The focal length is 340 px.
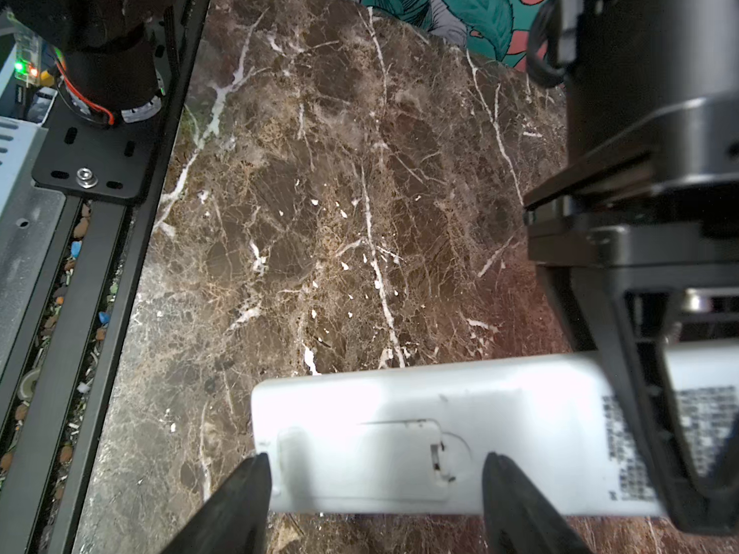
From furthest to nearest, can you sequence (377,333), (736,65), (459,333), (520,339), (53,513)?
(520,339) > (459,333) > (377,333) > (53,513) > (736,65)

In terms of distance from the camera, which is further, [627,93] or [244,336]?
[244,336]

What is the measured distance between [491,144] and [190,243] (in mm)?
402

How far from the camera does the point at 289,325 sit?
0.951 feet

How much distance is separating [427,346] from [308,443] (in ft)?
0.728

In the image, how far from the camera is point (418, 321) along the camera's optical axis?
334mm

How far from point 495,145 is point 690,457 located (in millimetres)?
453

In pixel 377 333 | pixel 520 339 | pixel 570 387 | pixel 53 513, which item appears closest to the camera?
pixel 570 387

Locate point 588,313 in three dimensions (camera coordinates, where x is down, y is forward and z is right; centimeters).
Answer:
(1.0, 9.3, 6.1)

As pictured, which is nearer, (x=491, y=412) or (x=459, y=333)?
(x=491, y=412)

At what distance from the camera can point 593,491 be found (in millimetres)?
102

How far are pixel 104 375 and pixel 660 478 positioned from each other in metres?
0.300

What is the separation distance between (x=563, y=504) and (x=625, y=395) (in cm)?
4.1

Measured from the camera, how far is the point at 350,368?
0.967ft

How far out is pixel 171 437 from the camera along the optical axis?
0.235 m

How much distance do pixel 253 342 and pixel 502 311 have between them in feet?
0.865

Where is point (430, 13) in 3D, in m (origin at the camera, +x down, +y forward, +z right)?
(-0.397, 0.549, 0.100)

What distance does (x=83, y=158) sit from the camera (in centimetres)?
27.0

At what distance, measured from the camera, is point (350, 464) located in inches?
4.59

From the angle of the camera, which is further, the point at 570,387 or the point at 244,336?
the point at 244,336

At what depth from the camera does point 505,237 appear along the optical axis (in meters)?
0.417

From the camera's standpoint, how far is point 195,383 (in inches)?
9.89

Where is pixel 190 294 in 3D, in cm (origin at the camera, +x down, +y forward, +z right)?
(1.3, 27.1, -14.3)
